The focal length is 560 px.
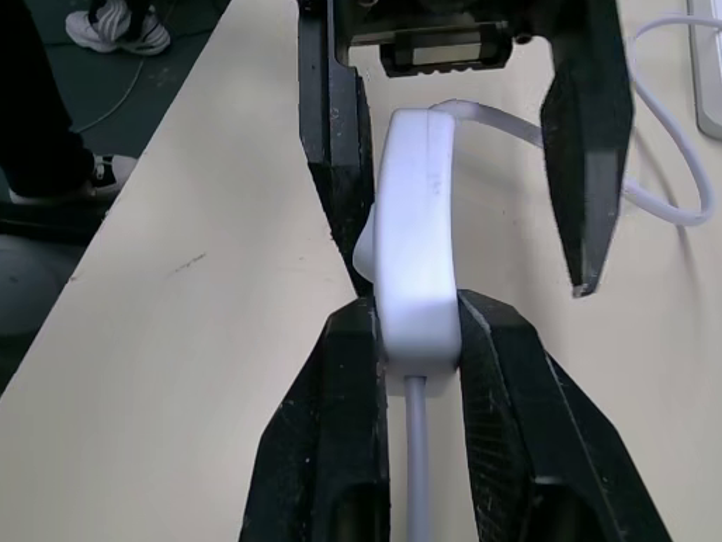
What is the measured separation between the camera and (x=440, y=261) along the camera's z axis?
90mm

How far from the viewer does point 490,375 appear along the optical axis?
0.238 ft

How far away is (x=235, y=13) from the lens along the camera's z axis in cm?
31.4

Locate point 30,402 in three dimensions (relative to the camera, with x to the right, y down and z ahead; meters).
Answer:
(-0.113, 0.045, 0.188)

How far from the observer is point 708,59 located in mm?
292

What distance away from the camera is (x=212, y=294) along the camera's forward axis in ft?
0.70

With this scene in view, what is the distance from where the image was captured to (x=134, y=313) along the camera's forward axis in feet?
0.68

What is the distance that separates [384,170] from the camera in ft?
0.33

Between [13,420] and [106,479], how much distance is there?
40 mm

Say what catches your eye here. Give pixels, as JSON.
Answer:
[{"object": "thin white cord", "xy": [696, 163]}]

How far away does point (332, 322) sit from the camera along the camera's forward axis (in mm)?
83

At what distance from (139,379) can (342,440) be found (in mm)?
152

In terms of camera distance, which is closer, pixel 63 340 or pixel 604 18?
pixel 604 18

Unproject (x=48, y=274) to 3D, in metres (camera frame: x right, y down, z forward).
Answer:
(-0.209, 0.002, 0.367)

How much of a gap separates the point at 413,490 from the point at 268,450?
0.03 metres

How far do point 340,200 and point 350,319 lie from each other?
0.05 m

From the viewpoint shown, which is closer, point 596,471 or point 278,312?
point 596,471

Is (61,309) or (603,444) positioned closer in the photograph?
(603,444)
